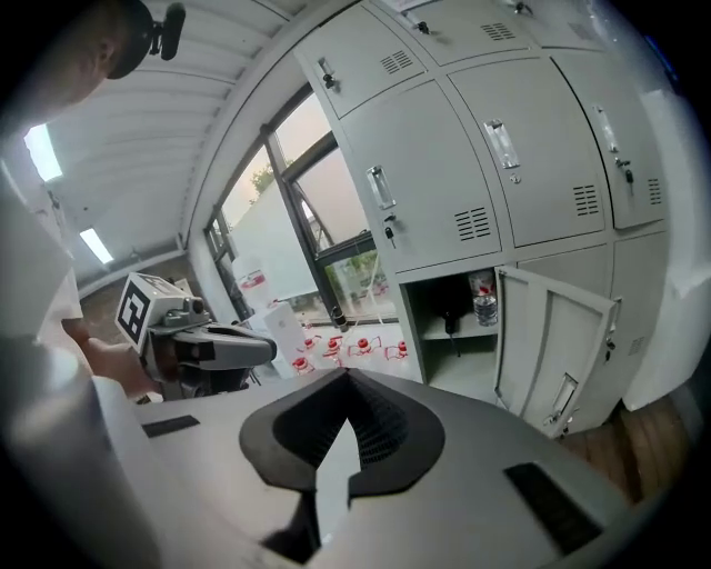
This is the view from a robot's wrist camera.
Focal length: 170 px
### Estimate the distance between the camera and pixel <352, 358>. Round it.
~0.99 m.

### Check whether the distance from the camera to pixel <280, 353> is below 0.72 m. Yes or no?
No.

### Can you estimate how far pixel <389, 132> is from pixel <269, 198>? Round it.
~1.83 m.

### whats closer to the camera pixel <269, 198> or pixel <232, 369>
Pixel <232, 369>.

### Along the viewing direction, how far away is pixel <216, 202>? Round it.
~2.27 m.

### 0.14 m: is pixel <406, 135> farther than that from the camera? Yes or no?
Yes.

